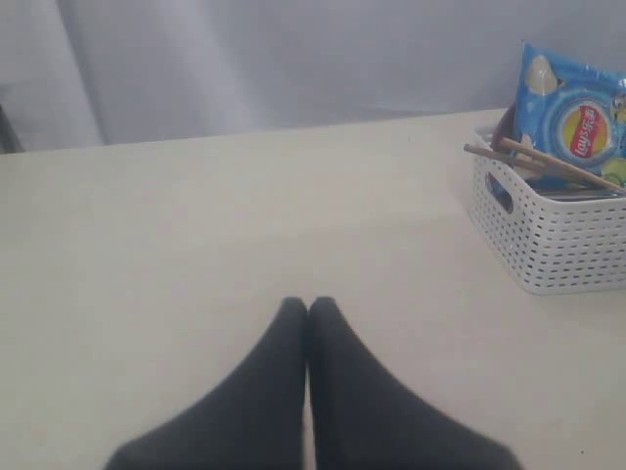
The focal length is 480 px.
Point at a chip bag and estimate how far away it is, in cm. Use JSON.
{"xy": [570, 105], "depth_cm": 37.4}
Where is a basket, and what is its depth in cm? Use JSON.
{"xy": [558, 247], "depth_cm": 35.8}
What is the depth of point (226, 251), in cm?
45.2
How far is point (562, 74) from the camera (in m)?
0.38
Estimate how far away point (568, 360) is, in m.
0.33
